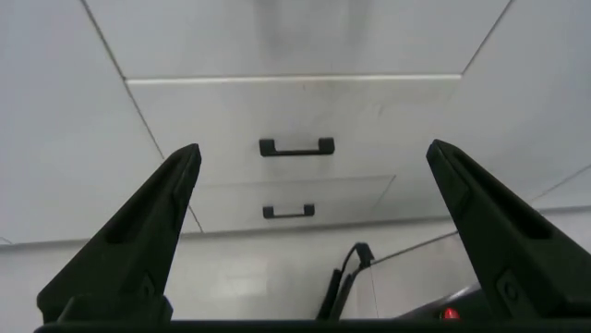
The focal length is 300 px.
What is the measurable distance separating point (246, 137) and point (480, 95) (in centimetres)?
31.4

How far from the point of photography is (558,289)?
0.067 metres

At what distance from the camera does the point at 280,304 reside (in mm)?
697

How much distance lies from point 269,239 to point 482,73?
569 mm

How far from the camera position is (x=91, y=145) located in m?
0.382

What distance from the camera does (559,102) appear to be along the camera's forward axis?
0.417 m

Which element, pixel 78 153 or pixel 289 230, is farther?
pixel 289 230

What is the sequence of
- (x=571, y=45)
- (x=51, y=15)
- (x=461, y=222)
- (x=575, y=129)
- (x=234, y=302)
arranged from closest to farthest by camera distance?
1. (x=461, y=222)
2. (x=51, y=15)
3. (x=571, y=45)
4. (x=575, y=129)
5. (x=234, y=302)

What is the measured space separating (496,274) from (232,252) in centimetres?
69.9

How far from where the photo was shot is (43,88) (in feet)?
1.006

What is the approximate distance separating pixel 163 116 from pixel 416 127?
0.338 meters

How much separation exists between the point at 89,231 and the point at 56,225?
52 mm

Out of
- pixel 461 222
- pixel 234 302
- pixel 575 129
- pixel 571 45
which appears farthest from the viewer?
pixel 234 302

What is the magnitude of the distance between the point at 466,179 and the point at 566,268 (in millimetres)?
37

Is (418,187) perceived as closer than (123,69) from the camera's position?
No

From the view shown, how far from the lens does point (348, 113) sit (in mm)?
389

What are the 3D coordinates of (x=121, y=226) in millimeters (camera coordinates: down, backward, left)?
(15, -84, 49)

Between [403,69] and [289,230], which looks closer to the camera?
[403,69]

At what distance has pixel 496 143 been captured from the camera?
0.482 meters

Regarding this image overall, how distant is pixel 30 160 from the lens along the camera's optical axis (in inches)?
15.41

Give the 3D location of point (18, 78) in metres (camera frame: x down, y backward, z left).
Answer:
(-0.094, -0.295, 0.275)

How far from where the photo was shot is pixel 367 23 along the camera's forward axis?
0.290 metres

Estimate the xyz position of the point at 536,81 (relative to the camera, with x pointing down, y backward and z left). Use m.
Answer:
(-0.116, -0.379, -0.309)
